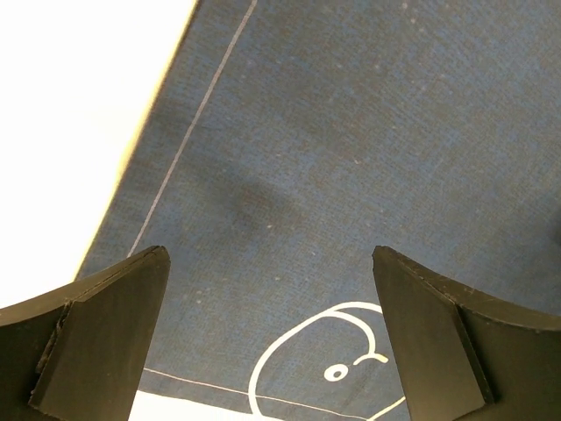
Does the point at (306, 65) appear closer to the camera than the point at (417, 381) in this picture?
a. No b. Yes
Answer: a
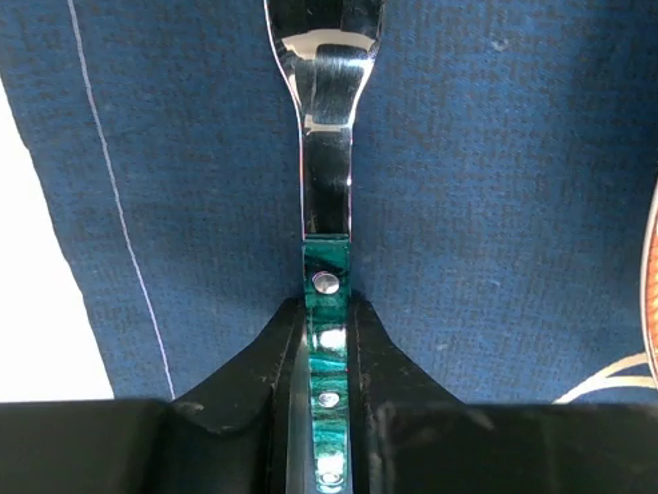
Does the point at (505, 370) appear closer to the camera than the point at (267, 470) in this picture?
a. No b. Yes
Answer: a
